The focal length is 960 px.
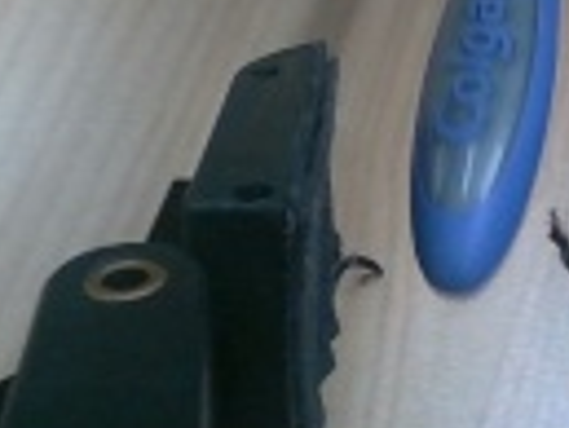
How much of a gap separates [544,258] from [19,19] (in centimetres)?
11.2

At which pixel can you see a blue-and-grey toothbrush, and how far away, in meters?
(496,33), 0.094 meters

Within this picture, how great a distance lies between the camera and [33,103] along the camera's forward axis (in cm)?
18.4

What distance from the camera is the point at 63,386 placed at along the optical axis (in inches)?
2.53

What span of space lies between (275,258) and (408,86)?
0.407 feet

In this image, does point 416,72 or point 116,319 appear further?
point 416,72

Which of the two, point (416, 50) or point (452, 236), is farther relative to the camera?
point (416, 50)

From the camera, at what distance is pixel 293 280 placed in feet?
0.25

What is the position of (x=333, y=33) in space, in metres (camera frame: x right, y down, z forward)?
(0.010, -0.038, 0.198)

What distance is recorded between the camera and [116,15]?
195 millimetres

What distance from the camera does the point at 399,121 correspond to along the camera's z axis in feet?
0.62

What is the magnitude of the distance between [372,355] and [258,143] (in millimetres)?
90

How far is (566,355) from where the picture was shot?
0.17 metres

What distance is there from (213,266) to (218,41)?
0.407ft

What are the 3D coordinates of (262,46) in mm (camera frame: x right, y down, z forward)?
(-4, -34, 195)

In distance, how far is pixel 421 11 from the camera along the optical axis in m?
0.20

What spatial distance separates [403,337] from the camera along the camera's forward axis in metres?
0.17
